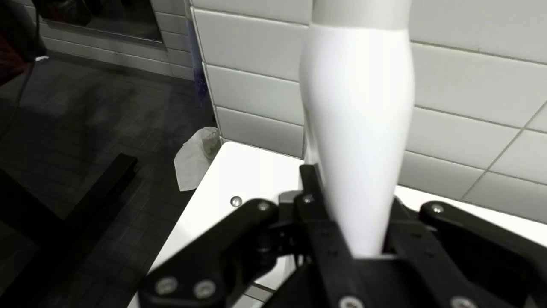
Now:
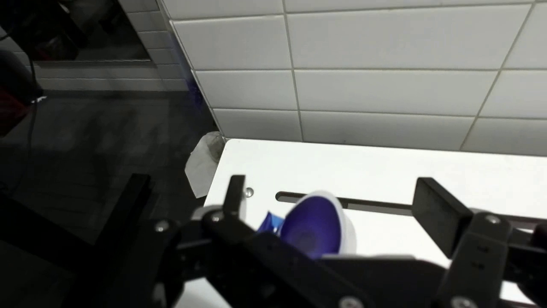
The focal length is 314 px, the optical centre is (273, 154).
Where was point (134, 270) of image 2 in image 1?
on the gripper
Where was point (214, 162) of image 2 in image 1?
[206, 158]
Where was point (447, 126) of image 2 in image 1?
[453, 174]
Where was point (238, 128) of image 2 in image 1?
[237, 131]
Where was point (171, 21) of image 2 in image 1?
[192, 8]
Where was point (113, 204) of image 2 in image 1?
[93, 180]
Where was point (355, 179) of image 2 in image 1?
hidden
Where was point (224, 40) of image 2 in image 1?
[242, 39]
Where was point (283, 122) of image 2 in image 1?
[286, 135]
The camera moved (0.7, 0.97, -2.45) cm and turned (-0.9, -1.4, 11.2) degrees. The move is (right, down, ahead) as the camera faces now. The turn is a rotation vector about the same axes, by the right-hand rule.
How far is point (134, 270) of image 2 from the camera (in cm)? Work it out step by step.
Same point in image 1: it moves with the camera, so can't triangulate
Depth by eye ≈ 8.7 cm
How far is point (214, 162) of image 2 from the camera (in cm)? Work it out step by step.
Same point in image 1: (206, 158)
Lens distortion: small
Without the rotation = (206, 158) rotated by (0.9, 1.4, -11.2) degrees = (216, 165)
Shift in y = 165 − 162 = 3 px, too small to triangulate
Depth by eye ≈ 106.4 cm
